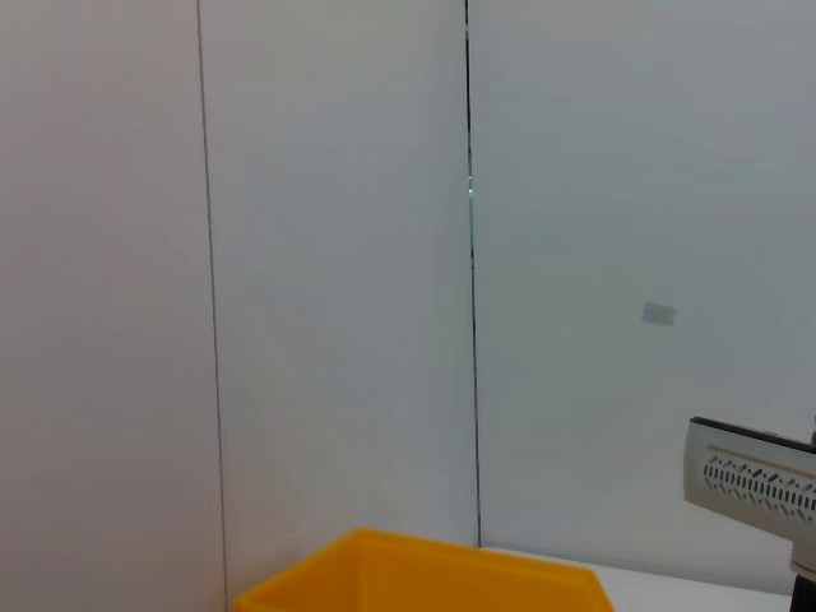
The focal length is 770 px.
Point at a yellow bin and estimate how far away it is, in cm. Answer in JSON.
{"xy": [372, 570], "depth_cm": 57.4}
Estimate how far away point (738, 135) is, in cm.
74.0
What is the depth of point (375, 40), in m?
0.697
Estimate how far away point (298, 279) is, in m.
0.598
